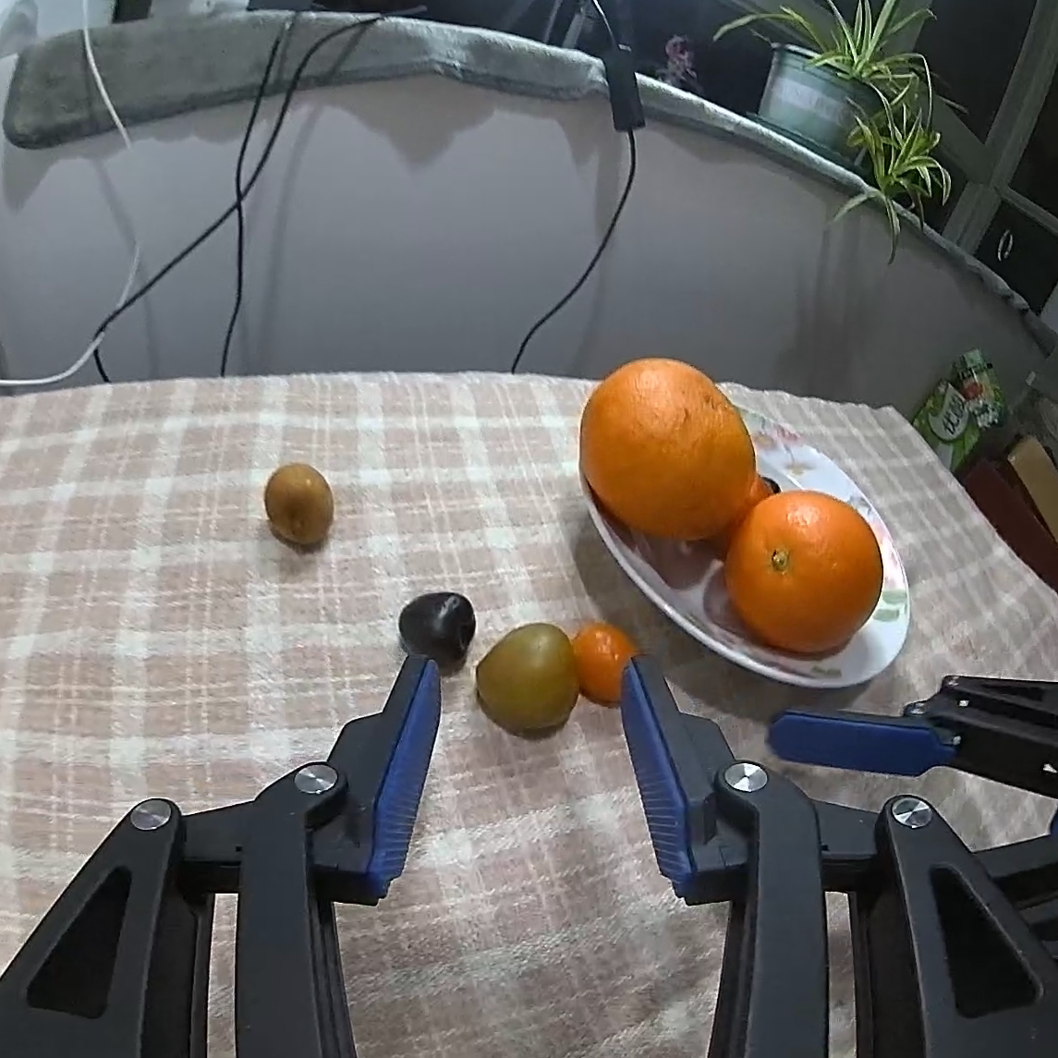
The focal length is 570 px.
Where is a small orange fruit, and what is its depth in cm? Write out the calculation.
Location: (602, 660)
Edges: (586, 699), (611, 624)
Size in pixels = √((611 − 586)² + (699 − 624)²) = 79 px
Real size ≈ 2.8 cm
Distance from the camera = focal length × real size ÷ size in pixels = 570 × 2.8 ÷ 79 = 20.2 cm
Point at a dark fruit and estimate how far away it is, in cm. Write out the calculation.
Location: (437, 624)
Edges: (402, 608), (472, 642)
Size in pixels = √((472 − 402)² + (642 − 608)²) = 78 px
Real size ≈ 2.6 cm
Distance from the camera = focal length × real size ÷ size in pixels = 570 × 2.6 ÷ 78 = 19.0 cm
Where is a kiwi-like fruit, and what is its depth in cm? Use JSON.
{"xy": [297, 503], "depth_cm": 19.3}
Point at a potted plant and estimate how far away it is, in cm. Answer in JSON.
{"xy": [829, 90], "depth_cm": 39.7}
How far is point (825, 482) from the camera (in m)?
0.290
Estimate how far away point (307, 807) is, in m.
0.070
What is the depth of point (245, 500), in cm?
21.1
